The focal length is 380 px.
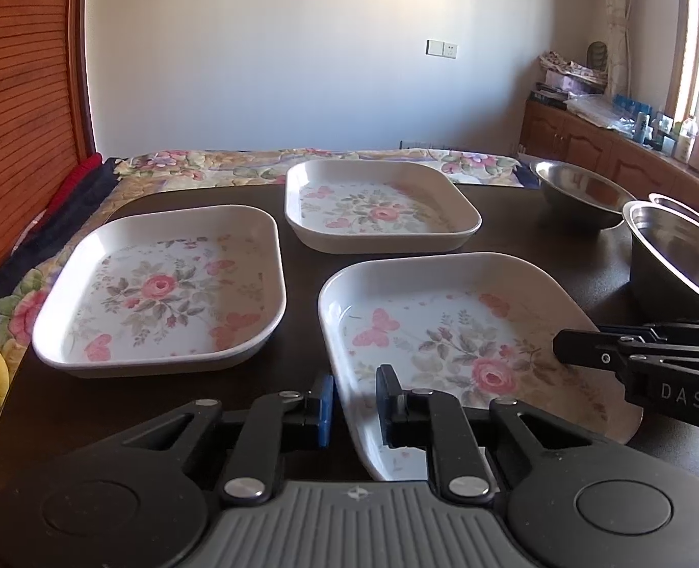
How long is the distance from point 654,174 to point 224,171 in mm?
1652

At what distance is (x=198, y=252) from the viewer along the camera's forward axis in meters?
0.257

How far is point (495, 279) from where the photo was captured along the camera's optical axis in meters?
0.229

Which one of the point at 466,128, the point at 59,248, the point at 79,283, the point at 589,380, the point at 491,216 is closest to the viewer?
the point at 589,380

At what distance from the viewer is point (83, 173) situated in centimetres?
86.3

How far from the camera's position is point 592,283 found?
262 mm

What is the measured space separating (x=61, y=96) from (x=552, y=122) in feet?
7.281

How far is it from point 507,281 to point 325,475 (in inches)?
6.38

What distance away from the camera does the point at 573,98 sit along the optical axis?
1.590 m

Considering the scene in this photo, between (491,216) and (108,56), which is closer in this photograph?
(491,216)

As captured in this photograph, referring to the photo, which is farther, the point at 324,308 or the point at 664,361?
the point at 324,308

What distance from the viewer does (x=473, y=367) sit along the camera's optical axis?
0.602ft

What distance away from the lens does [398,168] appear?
1.219ft

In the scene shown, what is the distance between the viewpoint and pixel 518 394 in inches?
6.70

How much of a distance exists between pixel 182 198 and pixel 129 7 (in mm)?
1990

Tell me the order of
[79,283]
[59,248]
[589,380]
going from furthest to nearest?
1. [59,248]
2. [79,283]
3. [589,380]

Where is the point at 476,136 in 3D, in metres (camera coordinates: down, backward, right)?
(-0.892, -2.088, 0.762)

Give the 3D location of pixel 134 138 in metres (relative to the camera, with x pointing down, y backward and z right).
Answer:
(-0.832, -1.807, -1.230)

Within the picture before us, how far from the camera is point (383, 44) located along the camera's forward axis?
1.724 m

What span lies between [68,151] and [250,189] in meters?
0.914

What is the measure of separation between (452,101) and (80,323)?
219.7 cm

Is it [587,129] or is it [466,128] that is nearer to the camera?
[587,129]

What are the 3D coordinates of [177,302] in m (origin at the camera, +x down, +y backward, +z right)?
(0.011, -0.214, -0.104)
